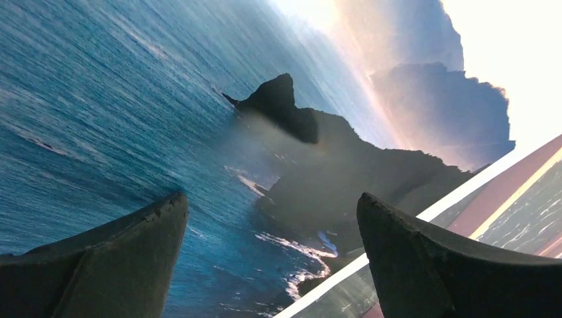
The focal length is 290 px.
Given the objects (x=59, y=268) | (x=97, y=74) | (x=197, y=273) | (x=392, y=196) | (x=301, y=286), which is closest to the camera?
(x=59, y=268)

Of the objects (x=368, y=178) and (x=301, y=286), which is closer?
(x=368, y=178)

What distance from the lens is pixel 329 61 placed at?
0.131 metres

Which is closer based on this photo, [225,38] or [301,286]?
[225,38]

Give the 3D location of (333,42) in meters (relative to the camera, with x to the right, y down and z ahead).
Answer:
(0.026, -0.053, 0.126)

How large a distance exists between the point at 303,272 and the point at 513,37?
0.702 ft

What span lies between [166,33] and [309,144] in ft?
0.285

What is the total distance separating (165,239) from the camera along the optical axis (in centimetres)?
11.9

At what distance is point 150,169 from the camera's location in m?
0.132

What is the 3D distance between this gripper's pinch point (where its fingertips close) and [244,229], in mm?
44

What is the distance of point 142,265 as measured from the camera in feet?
0.326

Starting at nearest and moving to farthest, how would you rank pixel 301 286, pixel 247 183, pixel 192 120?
1. pixel 192 120
2. pixel 247 183
3. pixel 301 286

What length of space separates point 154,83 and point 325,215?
140mm

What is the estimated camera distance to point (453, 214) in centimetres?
27.9

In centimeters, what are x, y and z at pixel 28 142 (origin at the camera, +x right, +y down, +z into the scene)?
(-9.4, -0.8, 10.7)

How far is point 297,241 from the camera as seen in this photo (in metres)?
0.209

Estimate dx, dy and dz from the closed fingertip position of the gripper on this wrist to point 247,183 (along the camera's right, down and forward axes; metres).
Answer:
(-0.013, -0.006, 0.009)

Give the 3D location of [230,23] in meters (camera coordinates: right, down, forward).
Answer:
(-0.017, -0.052, 0.107)

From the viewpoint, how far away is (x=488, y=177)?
0.837 ft

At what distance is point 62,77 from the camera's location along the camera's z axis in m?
0.099

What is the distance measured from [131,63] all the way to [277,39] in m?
0.057

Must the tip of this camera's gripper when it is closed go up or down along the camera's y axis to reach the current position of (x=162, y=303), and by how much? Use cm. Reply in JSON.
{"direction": "down", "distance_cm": 4.0}

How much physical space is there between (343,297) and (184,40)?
30.4 cm

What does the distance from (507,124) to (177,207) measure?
239 mm

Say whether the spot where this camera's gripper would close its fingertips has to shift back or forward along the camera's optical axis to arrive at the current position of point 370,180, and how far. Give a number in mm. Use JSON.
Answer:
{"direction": "forward", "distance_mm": 45}

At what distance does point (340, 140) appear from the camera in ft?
0.532

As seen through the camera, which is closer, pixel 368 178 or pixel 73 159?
pixel 73 159
